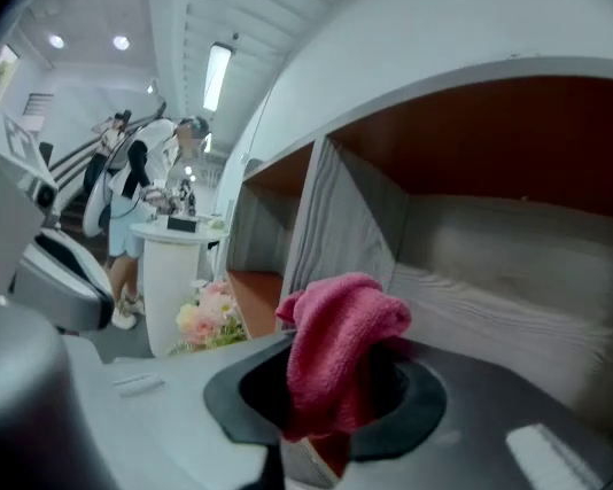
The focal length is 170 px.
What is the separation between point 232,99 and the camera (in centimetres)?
202.7

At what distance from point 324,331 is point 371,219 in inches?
4.35

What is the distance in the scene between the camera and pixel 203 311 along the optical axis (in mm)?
230

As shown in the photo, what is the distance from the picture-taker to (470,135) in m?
0.06

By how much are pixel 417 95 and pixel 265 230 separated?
39.4 cm

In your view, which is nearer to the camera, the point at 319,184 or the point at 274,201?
the point at 319,184

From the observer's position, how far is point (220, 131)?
118.53 inches

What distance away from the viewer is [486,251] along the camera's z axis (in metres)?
0.11

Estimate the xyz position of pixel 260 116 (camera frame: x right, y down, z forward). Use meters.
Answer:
(-0.419, -1.082, 1.265)

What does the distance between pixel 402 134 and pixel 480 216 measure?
0.12 meters

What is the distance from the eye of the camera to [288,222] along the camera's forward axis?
427mm

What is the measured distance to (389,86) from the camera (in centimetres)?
21.8

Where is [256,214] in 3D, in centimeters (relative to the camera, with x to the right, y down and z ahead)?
(-11.7, -7.2, 39.9)

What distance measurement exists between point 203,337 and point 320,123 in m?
0.51

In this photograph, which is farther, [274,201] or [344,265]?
[274,201]

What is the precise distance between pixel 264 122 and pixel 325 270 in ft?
4.20

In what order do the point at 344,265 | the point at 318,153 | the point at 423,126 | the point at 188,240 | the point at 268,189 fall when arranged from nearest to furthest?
the point at 423,126, the point at 318,153, the point at 344,265, the point at 268,189, the point at 188,240

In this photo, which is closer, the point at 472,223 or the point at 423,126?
the point at 423,126

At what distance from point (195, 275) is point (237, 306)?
2.517ft

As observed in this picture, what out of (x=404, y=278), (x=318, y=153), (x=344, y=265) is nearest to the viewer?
(x=318, y=153)

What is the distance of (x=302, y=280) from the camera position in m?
0.12

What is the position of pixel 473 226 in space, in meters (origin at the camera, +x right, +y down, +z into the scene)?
(0.156, -0.017, 0.120)

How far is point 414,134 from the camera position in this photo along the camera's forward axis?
0.08m
